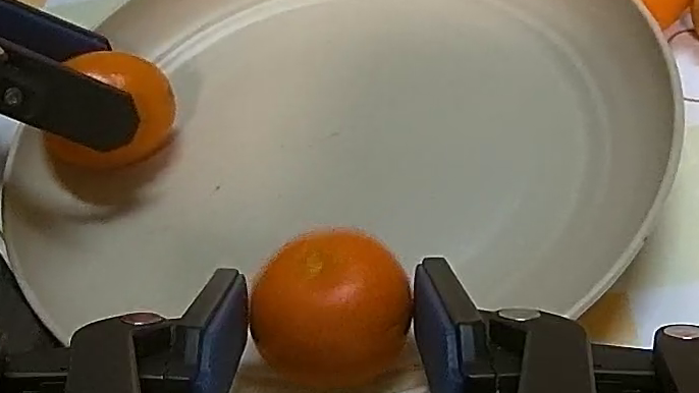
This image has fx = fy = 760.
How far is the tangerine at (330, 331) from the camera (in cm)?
14.5
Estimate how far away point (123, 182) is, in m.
0.231
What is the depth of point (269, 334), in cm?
13.7
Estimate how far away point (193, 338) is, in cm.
10.2
